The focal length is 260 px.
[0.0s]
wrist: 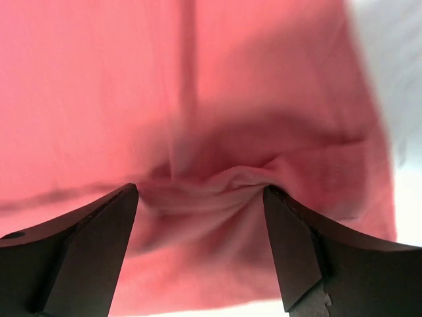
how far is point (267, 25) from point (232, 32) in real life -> 17 millimeters
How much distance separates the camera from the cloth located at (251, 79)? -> 134 millimeters
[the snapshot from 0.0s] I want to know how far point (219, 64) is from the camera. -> 133 millimeters
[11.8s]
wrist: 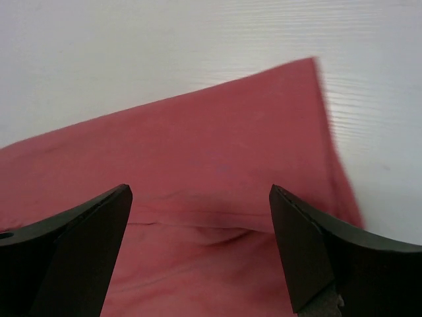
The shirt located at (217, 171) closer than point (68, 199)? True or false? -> true
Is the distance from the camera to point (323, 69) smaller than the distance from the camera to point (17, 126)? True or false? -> true
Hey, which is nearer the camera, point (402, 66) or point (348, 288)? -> point (348, 288)
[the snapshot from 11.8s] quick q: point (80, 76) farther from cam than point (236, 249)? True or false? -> true
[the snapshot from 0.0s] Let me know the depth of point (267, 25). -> 123 millimeters
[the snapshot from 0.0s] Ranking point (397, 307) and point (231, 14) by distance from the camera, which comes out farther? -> point (231, 14)
